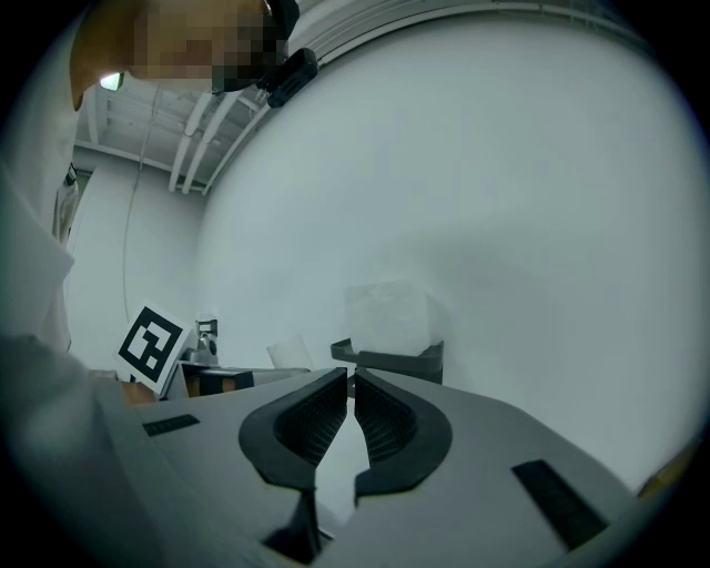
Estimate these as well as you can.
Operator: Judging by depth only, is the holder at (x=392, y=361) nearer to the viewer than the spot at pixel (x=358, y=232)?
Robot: yes
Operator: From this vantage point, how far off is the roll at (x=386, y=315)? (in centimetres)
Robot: around 21.4 centimetres
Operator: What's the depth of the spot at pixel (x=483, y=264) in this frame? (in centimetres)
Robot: around 22.7 centimetres
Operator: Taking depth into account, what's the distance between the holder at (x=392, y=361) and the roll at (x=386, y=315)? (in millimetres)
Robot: around 60 millimetres
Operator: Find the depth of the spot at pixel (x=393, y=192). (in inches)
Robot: around 12.5 inches
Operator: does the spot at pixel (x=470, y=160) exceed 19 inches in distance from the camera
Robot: no
